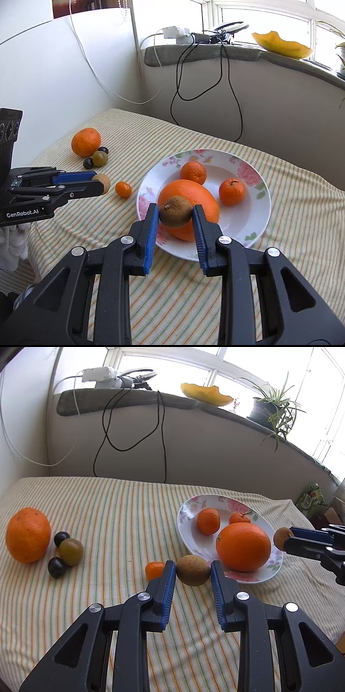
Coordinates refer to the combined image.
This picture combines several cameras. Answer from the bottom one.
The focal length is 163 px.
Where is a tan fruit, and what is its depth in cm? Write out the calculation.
Pixel: (193, 570)
Edge pixels: (192, 554), (193, 586)
Apparent size = sqrt((193 - 192)^2 + (586 - 554)^2) = 32 px
True size: about 2.4 cm
Distance = focal length * true size / apparent size = 163 * 2.4 / 32 = 12.2 cm
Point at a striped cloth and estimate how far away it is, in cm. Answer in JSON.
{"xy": [103, 511], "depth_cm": 22.9}
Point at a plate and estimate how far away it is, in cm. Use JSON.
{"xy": [187, 519], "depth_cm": 23.9}
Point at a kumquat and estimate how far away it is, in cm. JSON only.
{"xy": [154, 569], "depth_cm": 16.9}
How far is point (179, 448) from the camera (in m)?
0.472
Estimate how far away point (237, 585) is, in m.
0.090
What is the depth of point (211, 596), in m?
0.181
